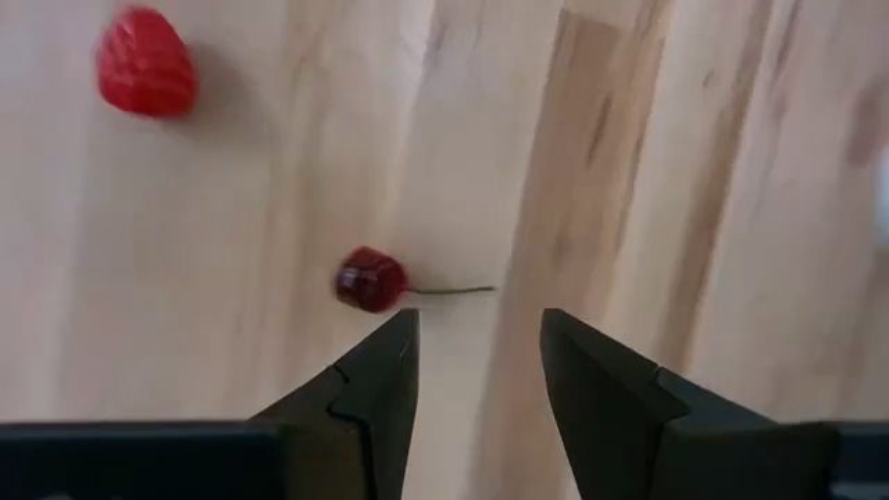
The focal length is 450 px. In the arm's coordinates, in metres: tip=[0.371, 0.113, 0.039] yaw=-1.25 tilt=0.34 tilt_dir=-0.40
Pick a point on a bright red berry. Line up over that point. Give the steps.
Bright red berry: pixel (146, 70)
Where the gripper would land: (446, 297)
Offset right in the image: about -0.082 m
Offset up in the image: about 0.065 m
Image right, in the arm's axes = (cos(yaw), sin(yaw)) = (cos(-1.25), sin(-1.25)) = (0.315, -0.949)
Image up, in the arm's axes = (-sin(yaw), cos(yaw)) = (0.949, 0.315)
Move = offset right * image right + offset up * image up = -0.082 * (0.315, -0.949) + 0.065 * (0.949, 0.315) = (0.036, 0.098) m
Target = tip + move = (0.371, 0.113) + (0.036, 0.098) = (0.407, 0.211) m
Distance to move = sqrt(0.036^2 + 0.098^2) = 0.104 m
Lined up to begin with (within 0.02 m)? 0.104 >= 0.02, so no
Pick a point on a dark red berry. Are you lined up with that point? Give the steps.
Dark red berry: pixel (371, 277)
Where the gripper would land: (446, 297)
Offset right in the image: about -0.026 m
Offset up in the image: about 0.010 m
Image right, in the arm's axes = (cos(yaw), sin(yaw)) = (cos(-1.25), sin(-1.25)) = (0.315, -0.949)
Image up, in the arm's axes = (-sin(yaw), cos(yaw)) = (0.949, 0.315)
Move = offset right * image right + offset up * image up = -0.026 * (0.315, -0.949) + 0.010 * (0.949, 0.315) = (0.001, 0.028) m
Target = tip + move = (0.371, 0.113) + (0.001, 0.028) = (0.372, 0.141) m
Distance to move = sqrt(0.001^2 + 0.028^2) = 0.028 m
Lined up (within 0.02 m)? 0.028 >= 0.02, so no
